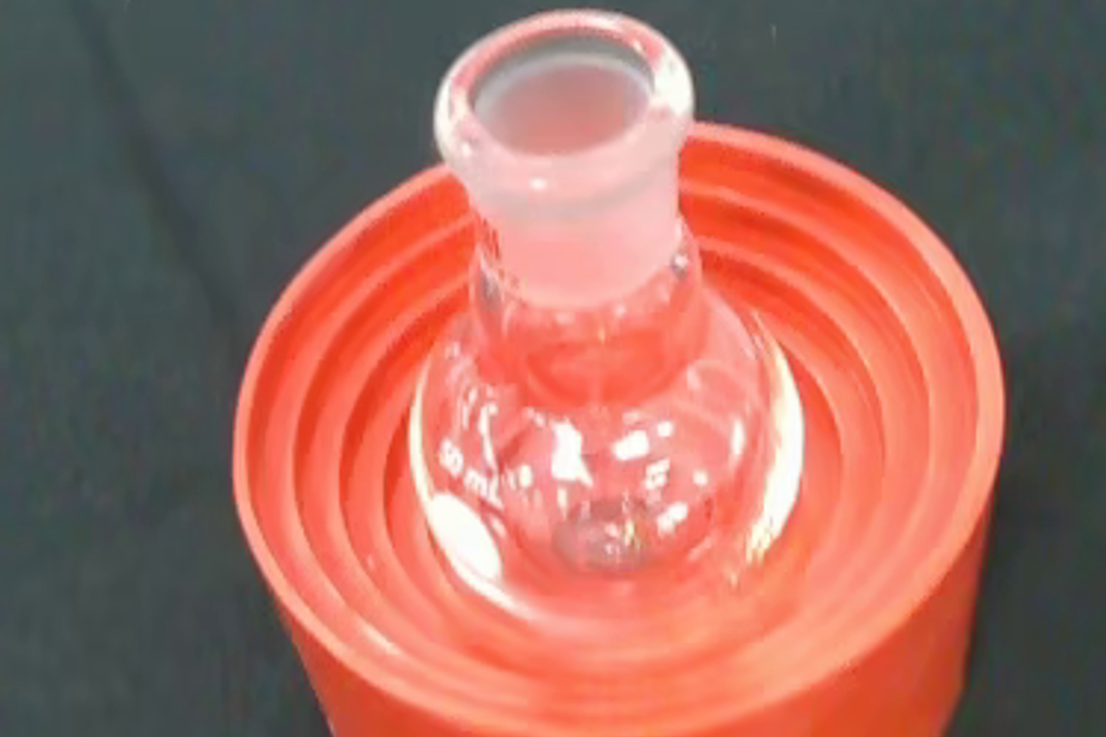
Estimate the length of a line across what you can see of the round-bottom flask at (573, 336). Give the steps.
Actual size ≈ 7.2 cm
Endpoints: (483, 42), (657, 606)
Size in the image = √((657 − 483)² + (606 − 42)²) = 590 px
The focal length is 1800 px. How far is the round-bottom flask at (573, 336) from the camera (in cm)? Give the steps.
Distance = focal length × actual size / size in the image = 1800 × 7.2 / 590 = 22.0 cm
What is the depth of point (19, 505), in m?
0.29
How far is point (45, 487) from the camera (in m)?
0.30
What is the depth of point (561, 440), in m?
0.21
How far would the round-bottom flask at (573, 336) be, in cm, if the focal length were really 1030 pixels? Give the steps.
Distance = focal length × actual size / size in the image = 1030 × 7.2 / 590 = 12.6 cm
